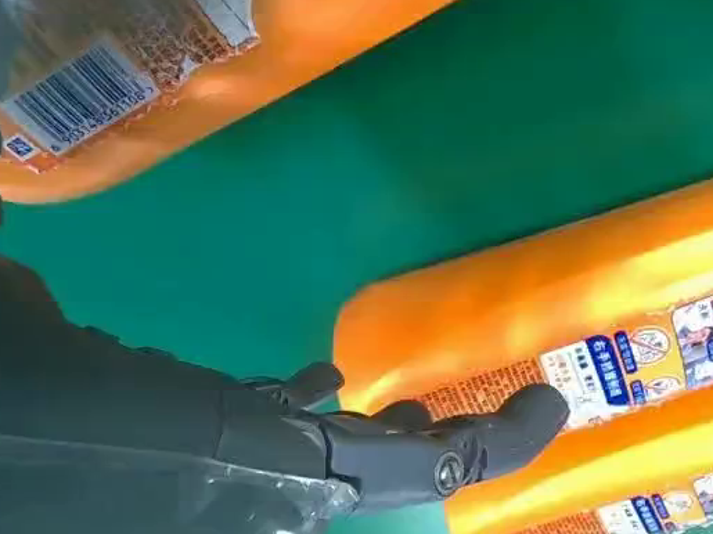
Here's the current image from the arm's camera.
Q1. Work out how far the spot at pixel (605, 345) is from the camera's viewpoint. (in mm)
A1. I'd estimate 202 mm.

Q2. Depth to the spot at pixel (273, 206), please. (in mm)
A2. It's roughly 241 mm from the lens.

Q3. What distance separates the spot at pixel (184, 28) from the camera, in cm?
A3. It's about 12.7 cm away.

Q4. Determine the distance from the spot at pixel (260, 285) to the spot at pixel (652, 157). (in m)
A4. approx 0.172 m

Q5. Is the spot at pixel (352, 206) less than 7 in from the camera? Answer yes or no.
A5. No

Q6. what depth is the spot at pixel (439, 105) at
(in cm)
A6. The depth is 20.7 cm.

